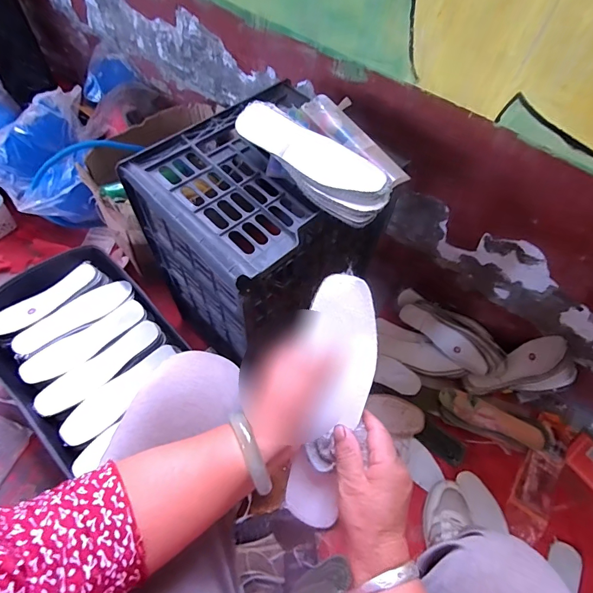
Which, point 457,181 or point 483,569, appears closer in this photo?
point 483,569

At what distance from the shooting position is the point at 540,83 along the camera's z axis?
520 mm

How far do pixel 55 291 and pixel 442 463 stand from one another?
89.4 cm

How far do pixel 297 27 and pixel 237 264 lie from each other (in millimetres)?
502

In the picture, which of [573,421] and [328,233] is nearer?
[328,233]

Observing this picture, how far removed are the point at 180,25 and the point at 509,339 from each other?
1026 mm

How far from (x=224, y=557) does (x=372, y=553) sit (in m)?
0.186

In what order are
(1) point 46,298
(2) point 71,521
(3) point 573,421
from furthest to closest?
(3) point 573,421, (1) point 46,298, (2) point 71,521

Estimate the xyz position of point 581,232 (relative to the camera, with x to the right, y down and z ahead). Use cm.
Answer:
(45.3, -10.1, 61.0)

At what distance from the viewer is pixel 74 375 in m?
0.712

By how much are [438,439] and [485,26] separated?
741mm

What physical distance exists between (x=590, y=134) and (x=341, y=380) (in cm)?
49.2

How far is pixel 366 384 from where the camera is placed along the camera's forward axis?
36.4cm

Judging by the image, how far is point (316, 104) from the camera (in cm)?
58.9

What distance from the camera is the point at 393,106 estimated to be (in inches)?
26.11

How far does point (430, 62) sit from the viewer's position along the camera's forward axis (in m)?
0.586

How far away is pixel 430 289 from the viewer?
93.3cm

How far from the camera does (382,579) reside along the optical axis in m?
0.291

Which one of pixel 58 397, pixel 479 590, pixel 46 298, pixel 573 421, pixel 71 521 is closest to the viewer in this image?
pixel 71 521

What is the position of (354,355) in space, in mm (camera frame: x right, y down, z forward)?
(55, 57, 368)

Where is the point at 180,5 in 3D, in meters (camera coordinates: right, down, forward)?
(-0.252, -0.633, 0.836)

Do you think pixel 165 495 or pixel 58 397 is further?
pixel 58 397

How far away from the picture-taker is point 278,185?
0.549 metres
